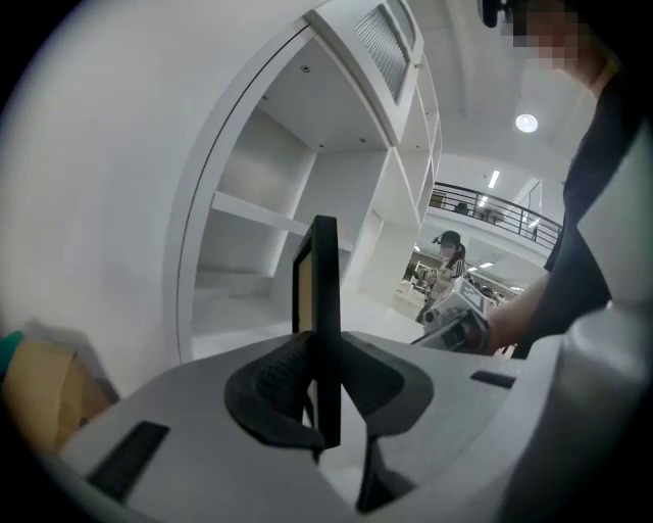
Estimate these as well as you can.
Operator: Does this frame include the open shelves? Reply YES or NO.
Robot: YES
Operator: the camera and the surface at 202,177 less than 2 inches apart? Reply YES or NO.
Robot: NO
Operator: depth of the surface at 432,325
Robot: Estimated at 8.7 inches.
